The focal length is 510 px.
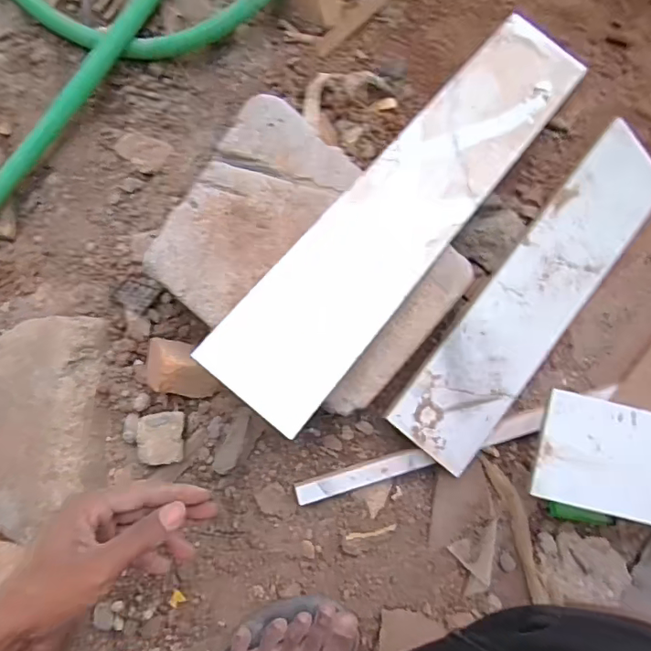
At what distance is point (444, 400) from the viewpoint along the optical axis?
18.87 inches

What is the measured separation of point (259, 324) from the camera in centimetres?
40.6

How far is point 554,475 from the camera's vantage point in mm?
422

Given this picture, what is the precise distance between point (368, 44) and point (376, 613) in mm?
582

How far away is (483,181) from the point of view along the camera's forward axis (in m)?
0.476

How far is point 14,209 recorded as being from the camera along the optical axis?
50.5 cm

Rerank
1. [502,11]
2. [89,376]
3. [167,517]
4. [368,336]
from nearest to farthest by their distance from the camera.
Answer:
[167,517] < [368,336] < [89,376] < [502,11]

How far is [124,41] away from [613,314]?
0.565 metres

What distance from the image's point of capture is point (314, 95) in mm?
507

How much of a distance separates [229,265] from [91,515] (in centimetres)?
21.9

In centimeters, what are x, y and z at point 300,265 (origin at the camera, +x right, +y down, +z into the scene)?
(-2.1, -5.0, 42.5)

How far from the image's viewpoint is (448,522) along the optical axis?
0.519 metres

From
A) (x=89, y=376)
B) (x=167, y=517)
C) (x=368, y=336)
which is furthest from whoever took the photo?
(x=89, y=376)

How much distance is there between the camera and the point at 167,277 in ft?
1.448

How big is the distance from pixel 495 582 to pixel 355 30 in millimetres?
581

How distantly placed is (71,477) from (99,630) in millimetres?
155

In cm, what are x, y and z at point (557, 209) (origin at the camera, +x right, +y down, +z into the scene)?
(22.8, -11.4, 50.4)

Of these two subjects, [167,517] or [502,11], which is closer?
[167,517]

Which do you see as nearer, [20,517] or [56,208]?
[20,517]

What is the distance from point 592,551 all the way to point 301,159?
0.465 m

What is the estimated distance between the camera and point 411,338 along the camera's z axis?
45.0cm

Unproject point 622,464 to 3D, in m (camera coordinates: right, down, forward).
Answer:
(0.246, 0.115, 0.427)

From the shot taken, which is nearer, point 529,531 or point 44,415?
point 44,415
